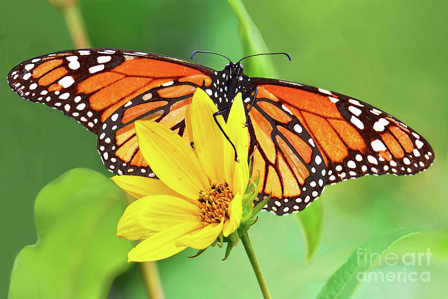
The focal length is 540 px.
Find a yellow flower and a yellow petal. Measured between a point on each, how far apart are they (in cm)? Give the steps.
Yellow flower: pixel (186, 182), depth: about 11.5 cm
Yellow petal: pixel (240, 145), depth: about 10.6 cm
Gap across the image: about 1.4 cm
Depth gap = 11.5 - 10.6 = 0.9 cm
Total distance = sqrt(gap across the image^2 + depth gap^2) = sqrt(1.4^2 + 0.9^2) = 1.7 cm
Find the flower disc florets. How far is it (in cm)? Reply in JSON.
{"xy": [215, 203], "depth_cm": 11.3}
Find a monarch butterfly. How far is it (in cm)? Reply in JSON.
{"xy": [274, 108], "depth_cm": 13.5}
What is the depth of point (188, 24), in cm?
18.8
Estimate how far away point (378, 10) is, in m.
0.20
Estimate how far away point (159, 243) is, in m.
0.11
